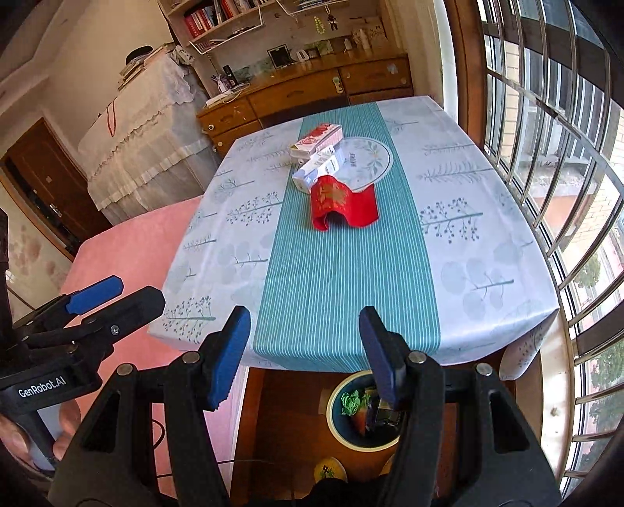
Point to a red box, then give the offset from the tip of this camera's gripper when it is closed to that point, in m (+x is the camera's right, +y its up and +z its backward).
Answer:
(332, 203), offset (0.038, 0.100, -0.223)

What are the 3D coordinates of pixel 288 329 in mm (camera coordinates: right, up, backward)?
(-22, -108, -301)

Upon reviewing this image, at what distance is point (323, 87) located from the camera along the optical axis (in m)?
1.00

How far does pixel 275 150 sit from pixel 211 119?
2.988 ft

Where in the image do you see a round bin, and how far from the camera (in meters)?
[365,415], 0.610 meters

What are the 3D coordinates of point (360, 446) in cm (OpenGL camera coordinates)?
(14.9, -54.7, -47.6)

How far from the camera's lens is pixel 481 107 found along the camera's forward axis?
0.67 meters

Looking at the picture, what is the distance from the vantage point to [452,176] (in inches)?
13.96

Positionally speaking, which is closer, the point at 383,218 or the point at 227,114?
the point at 383,218

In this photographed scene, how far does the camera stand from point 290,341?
291 millimetres

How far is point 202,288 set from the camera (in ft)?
1.30

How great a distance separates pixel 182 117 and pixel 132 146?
508mm

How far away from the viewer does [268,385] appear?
2.869 feet

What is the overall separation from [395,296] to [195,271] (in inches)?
14.03

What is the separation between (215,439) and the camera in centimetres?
46.5

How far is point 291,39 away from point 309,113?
0.62 meters

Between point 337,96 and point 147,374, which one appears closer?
point 147,374

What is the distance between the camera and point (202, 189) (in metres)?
1.52
